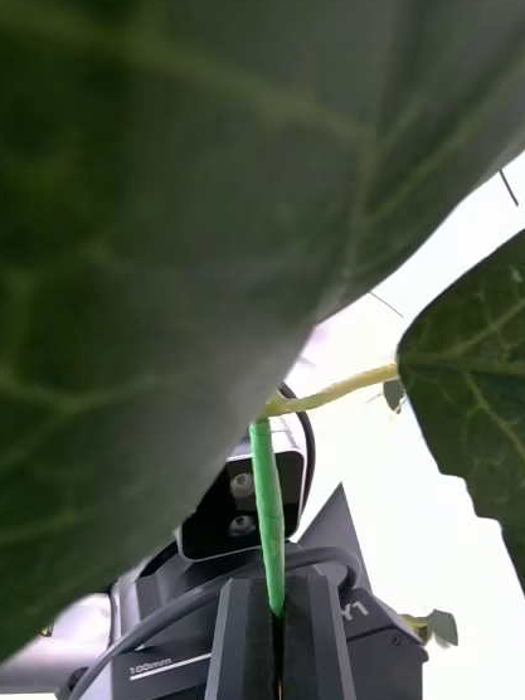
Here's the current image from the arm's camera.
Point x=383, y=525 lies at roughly 79.6 cm from the camera.
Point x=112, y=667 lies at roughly 15.2 cm from the camera.
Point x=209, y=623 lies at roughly 16.3 cm from the camera.
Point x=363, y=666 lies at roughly 15.9 cm from the camera.
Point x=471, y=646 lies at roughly 52.5 cm from the camera.
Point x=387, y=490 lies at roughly 84.0 cm from the camera.
